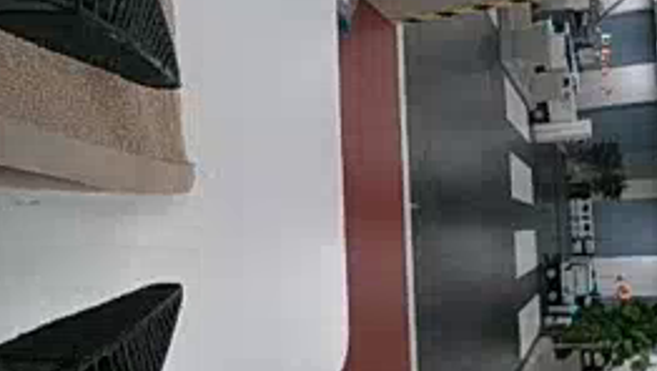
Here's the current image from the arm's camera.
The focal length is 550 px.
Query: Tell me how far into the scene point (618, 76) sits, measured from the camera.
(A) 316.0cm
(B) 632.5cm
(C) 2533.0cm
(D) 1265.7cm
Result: (D) 1265.7cm
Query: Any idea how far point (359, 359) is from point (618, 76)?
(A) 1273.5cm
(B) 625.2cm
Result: (A) 1273.5cm
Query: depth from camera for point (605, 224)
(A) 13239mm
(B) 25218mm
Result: (A) 13239mm
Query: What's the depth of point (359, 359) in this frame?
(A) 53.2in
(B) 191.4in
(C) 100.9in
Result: (C) 100.9in
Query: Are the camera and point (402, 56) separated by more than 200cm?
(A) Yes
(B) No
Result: (A) Yes
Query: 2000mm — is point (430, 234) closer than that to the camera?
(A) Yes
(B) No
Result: (B) No
